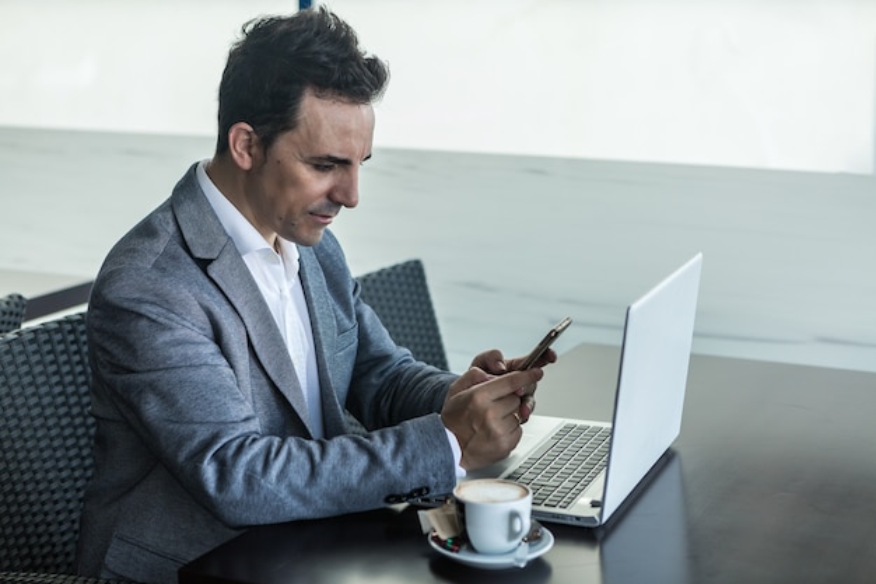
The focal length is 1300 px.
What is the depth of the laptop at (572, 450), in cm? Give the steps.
Edges: (699, 253), (488, 476)
Real size ~ 35.6 cm
Apparent size = sqrt((699 - 488)**2 + (476 - 253)**2) = 307 px
Depth = focal length * real size / apparent size = 1300 * 35.6 / 307 = 150.7 cm
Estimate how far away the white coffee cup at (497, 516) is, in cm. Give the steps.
Edges: (453, 496), (532, 496)
Real size ~ 7.6 cm
Apparent size = 532 - 453 = 79 px
Depth = focal length * real size / apparent size = 1300 * 7.6 / 79 = 125.1 cm
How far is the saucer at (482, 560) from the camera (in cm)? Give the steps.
Edges: (431, 548), (554, 542)
Real size ~ 12.0 cm
Apparent size = sqrt((554 - 431)**2 + (548 - 542)**2) = 123 px
Depth = focal length * real size / apparent size = 1300 * 12.0 / 123 = 126.8 cm
